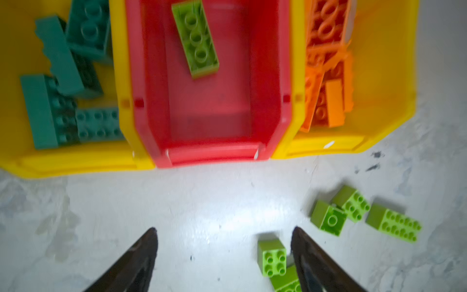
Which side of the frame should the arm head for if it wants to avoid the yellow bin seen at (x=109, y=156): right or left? right
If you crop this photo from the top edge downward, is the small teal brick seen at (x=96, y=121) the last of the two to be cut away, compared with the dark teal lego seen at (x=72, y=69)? yes
